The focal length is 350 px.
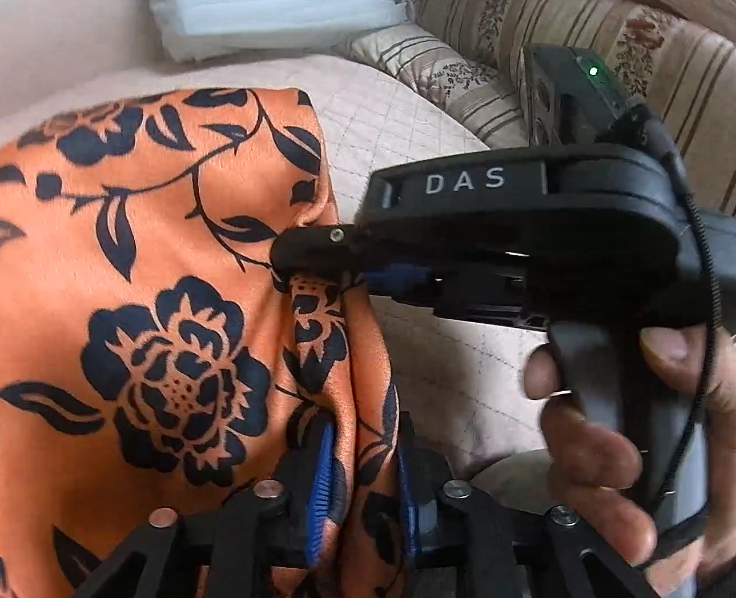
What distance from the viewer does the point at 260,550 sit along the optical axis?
58mm

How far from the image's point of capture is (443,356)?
0.230 meters

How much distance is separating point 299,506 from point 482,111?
51.9cm

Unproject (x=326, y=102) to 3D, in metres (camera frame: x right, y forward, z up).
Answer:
(-0.046, 0.367, 0.233)

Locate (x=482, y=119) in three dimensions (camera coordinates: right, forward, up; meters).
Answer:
(0.162, 0.437, 0.259)

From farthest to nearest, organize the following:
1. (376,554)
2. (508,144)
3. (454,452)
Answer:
(508,144), (454,452), (376,554)

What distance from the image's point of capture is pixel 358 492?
0.098 meters

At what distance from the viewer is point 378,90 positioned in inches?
16.49

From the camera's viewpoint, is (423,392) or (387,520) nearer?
(387,520)

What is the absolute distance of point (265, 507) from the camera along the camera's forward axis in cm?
7.0

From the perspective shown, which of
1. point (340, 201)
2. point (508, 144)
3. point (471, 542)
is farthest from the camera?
point (508, 144)

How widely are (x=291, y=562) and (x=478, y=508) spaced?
4.7 centimetres

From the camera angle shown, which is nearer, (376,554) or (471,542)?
(471,542)

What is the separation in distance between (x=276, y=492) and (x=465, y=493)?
0.048 metres

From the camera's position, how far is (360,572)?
8.5 centimetres

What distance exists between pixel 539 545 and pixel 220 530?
0.075 metres

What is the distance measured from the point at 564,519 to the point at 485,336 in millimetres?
187

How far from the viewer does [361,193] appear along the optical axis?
11.56 inches

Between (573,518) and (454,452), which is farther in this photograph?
(454,452)

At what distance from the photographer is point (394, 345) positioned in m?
0.225

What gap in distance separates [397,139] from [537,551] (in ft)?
1.239

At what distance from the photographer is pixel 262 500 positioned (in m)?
0.073

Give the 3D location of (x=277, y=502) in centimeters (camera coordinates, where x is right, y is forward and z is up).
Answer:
(-2.2, 7.2, -4.9)
